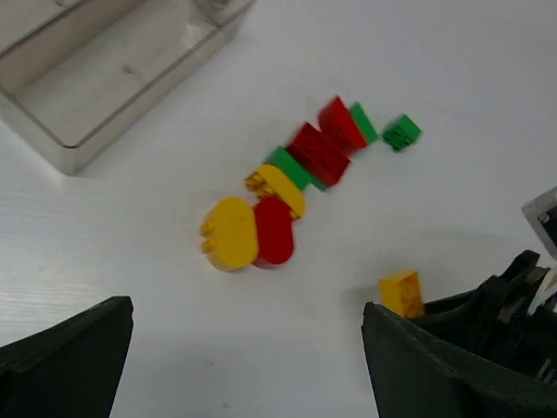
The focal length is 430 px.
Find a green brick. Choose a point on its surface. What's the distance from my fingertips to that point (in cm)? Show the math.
Where the fingertips would meet: pixel (244, 310), depth ≈ 14.9 cm
Green brick: pixel (402, 133), depth ≈ 47.9 cm
Forward = object depth − fingertip depth = 47.9 − 14.9 = 33.0 cm
Right of the fingertips ≈ 16.5 cm
Down from the fingertips ≈ -16.3 cm
Distance = √(forward² + right² + down²) = √(33.0² + 16.5² + (-16.3)²) = 40.3 cm
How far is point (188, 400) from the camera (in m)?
0.370
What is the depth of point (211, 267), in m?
0.394
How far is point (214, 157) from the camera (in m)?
0.410
